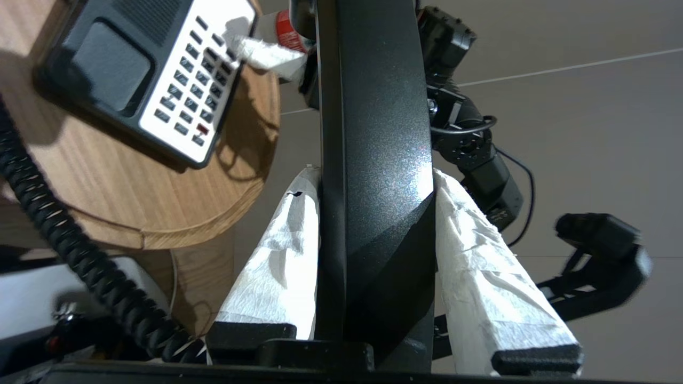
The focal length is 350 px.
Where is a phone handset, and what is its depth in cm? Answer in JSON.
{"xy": [373, 176], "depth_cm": 9.8}
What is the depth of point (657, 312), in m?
0.817
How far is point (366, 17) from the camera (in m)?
0.104
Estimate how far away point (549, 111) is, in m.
0.952
